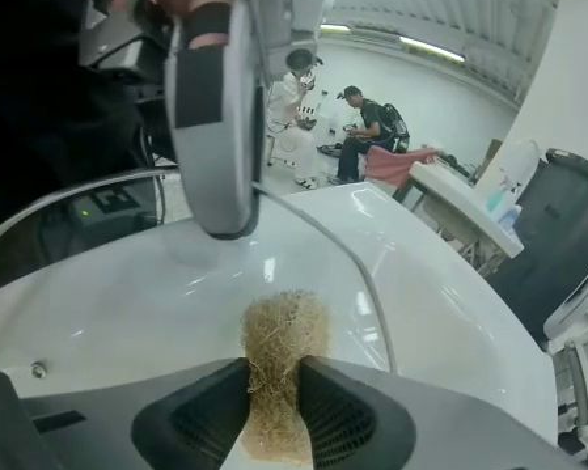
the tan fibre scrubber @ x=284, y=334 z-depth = 9 cm
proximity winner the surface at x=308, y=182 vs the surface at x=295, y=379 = The surface at x=295, y=379
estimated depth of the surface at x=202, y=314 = 11 cm
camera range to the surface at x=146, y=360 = 8 cm
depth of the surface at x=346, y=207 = 24 cm
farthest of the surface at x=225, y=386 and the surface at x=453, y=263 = The surface at x=453, y=263
